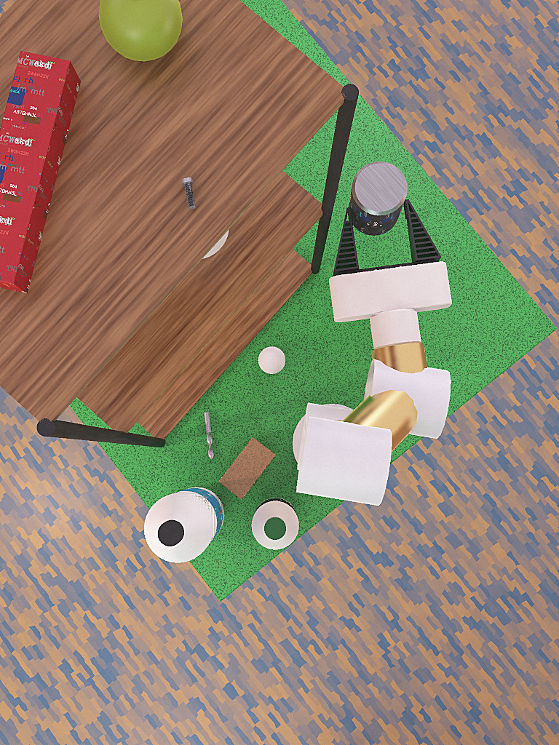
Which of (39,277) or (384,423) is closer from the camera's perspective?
(39,277)

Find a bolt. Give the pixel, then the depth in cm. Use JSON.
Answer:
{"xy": [188, 191], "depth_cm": 65.6}

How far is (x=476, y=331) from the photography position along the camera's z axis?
1.295m

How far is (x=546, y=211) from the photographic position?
212.5cm

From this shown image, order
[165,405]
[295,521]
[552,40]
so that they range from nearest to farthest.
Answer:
[295,521], [165,405], [552,40]

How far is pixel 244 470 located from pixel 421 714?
109.8cm

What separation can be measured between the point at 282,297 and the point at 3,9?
1.456m

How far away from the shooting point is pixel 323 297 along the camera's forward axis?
51.20 inches

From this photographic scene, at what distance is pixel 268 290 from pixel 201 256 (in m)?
0.637

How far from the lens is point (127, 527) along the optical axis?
2034 millimetres

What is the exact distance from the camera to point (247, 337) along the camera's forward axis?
4.214ft

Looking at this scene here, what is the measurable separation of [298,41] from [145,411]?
743 mm

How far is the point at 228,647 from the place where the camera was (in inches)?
78.88

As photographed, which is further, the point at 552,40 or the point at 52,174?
the point at 552,40

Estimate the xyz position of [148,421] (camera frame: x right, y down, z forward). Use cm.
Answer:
(-20.8, 7.8, 127.0)

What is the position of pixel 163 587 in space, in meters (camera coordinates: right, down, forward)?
(-0.292, 0.541, 2.019)

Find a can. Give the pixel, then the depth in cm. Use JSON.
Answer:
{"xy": [377, 198], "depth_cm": 106.5}

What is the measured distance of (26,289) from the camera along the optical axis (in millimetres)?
649

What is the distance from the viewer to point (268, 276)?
4.249ft
